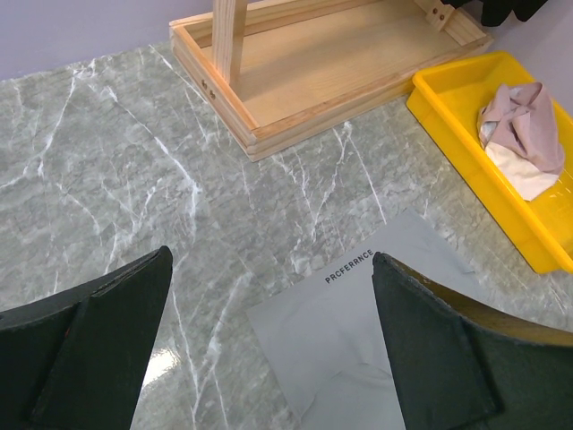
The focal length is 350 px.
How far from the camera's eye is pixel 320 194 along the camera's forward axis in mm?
489

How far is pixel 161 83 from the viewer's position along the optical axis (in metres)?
0.515

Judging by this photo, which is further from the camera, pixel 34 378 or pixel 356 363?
pixel 356 363

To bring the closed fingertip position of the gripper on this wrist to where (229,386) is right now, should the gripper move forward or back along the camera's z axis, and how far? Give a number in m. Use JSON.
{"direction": "forward", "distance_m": 0.211}

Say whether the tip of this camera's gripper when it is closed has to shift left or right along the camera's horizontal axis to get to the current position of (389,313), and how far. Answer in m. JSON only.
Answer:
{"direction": "right", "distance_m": 0.043}

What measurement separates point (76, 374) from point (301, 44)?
2.088 ft

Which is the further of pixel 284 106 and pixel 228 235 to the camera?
pixel 284 106

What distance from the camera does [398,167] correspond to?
0.543m

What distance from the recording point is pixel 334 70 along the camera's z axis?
0.602m

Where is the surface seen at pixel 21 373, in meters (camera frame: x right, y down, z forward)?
(-0.050, 0.030, 0.066)

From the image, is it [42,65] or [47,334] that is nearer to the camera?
[47,334]

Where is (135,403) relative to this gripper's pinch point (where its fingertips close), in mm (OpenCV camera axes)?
(-44, 45, -33)

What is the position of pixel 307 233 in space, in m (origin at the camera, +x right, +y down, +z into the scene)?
(0.029, 0.021, 0.458)

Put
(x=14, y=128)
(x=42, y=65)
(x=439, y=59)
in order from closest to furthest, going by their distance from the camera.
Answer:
(x=14, y=128)
(x=42, y=65)
(x=439, y=59)

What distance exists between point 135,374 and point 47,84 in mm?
506

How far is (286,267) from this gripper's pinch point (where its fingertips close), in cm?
28.5

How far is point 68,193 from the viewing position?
412 mm

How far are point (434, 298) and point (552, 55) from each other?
0.796m

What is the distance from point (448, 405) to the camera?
0.260ft

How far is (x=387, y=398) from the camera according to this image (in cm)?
38.8

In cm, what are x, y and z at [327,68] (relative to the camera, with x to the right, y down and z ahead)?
(7.2, -25.6, 60.1)

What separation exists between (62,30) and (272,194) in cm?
35.2

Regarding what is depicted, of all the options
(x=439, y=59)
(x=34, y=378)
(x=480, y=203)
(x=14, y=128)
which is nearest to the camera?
(x=34, y=378)

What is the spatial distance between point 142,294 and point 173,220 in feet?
1.046

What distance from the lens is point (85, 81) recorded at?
0.486 meters

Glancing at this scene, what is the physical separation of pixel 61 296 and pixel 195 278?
0.316m

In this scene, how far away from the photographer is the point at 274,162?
0.496 metres
